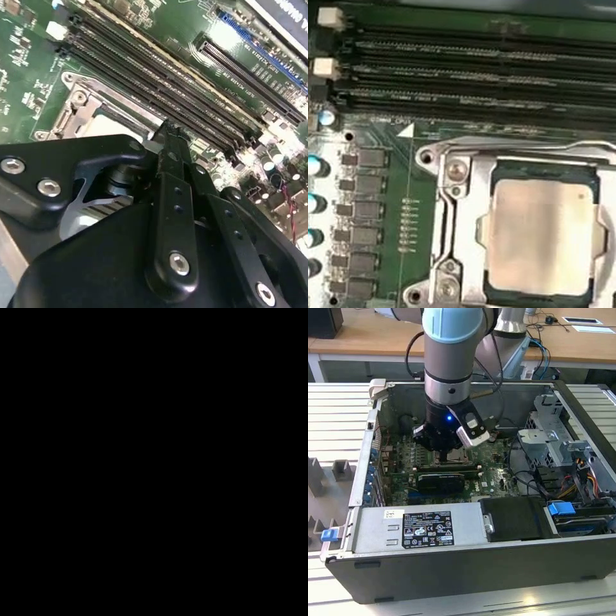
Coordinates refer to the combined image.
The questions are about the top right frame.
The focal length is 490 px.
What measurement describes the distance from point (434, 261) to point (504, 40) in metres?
0.09

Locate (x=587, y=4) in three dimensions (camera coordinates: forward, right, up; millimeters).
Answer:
(198, 50, 59)

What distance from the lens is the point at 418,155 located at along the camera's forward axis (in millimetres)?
197

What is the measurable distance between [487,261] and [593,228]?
4.3 centimetres

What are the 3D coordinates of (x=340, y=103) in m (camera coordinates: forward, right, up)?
(0.187, -0.046, 0.019)

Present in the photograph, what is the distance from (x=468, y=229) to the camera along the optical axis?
0.621 ft

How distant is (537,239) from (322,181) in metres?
0.09

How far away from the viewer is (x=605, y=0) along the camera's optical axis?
7.65 inches

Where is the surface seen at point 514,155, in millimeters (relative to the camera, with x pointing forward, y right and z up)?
(196, 21, -1)

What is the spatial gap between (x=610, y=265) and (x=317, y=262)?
0.375 ft

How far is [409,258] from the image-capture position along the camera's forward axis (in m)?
0.19

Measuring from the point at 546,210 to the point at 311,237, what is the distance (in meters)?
0.09

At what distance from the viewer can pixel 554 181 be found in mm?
193

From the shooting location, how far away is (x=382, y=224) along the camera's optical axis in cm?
19.4

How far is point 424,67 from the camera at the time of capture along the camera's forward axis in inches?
7.93

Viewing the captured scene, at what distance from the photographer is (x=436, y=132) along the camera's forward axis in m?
0.20

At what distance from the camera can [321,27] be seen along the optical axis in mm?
189

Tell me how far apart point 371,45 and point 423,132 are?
42 mm
